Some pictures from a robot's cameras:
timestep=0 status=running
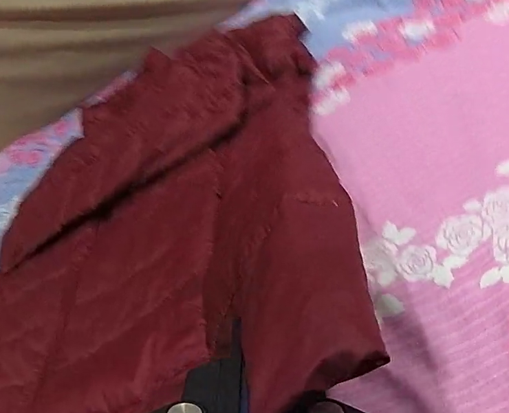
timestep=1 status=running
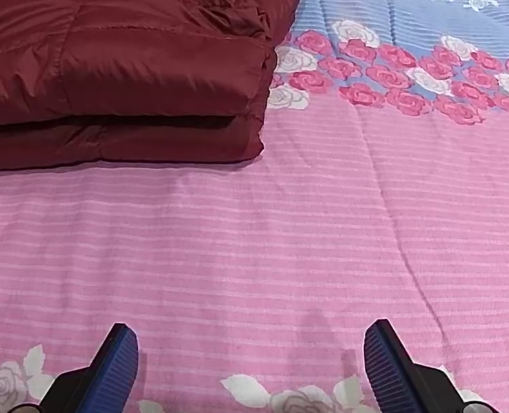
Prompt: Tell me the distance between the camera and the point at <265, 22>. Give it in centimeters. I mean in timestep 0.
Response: About 47.7 cm.

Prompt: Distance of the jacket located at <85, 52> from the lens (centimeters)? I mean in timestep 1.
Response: About 14.8 cm.

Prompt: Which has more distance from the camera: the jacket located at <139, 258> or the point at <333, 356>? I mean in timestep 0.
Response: The jacket located at <139, 258>.

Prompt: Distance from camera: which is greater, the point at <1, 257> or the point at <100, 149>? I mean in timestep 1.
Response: The point at <100, 149>.

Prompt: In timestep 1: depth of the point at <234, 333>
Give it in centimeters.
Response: About 13.6 cm.

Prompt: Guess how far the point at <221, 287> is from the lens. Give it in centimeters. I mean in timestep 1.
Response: About 14.7 cm.

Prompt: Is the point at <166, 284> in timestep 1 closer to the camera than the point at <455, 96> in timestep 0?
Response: Yes.

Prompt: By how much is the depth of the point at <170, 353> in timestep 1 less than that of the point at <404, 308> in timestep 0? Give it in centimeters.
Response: 4.7 cm.

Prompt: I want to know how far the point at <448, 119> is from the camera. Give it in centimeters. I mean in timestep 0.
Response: About 25.1 cm.

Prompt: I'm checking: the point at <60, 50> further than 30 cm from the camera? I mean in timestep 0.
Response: Yes.

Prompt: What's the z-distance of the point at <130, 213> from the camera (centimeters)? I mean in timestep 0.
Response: About 40.9 cm.

